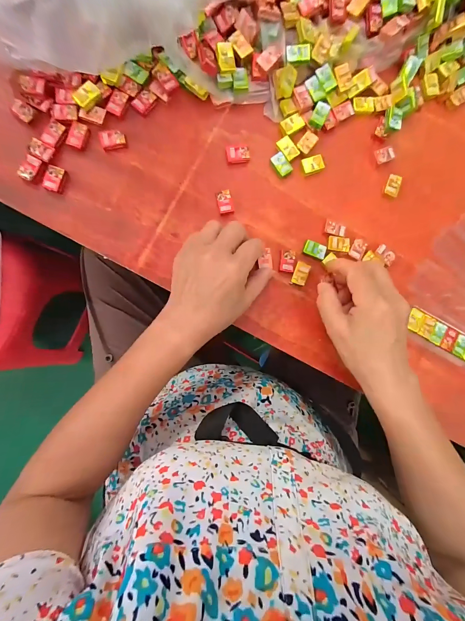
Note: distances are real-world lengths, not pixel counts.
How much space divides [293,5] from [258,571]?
1.654 ft

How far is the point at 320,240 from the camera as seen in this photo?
318 mm

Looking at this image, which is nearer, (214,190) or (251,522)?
(251,522)

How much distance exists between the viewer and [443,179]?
0.336m

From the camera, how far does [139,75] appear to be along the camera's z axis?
0.290 meters

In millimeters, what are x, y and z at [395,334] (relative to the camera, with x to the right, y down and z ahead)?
(145, 21, 239)

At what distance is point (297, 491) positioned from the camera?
8.72 inches

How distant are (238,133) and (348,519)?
15.31 inches

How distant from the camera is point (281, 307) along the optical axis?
0.319 meters

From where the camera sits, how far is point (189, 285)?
0.821 ft

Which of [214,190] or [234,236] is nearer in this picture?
[234,236]

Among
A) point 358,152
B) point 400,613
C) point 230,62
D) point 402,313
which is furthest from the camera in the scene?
point 358,152

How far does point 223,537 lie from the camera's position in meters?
0.179

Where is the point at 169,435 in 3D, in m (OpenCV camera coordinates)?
(-0.076, 0.152, 0.328)

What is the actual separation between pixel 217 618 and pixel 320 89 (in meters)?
0.457

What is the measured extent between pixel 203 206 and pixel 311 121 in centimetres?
15.7

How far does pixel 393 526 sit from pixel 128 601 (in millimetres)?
203

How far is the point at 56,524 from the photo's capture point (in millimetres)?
212

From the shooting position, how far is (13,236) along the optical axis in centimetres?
57.0

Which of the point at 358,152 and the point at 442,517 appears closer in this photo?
the point at 442,517

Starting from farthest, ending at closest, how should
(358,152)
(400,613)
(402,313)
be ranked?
(358,152) > (402,313) > (400,613)

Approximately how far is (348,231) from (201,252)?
184 millimetres

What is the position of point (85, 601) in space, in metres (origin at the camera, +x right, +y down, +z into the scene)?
(-0.078, 0.154, 0.143)
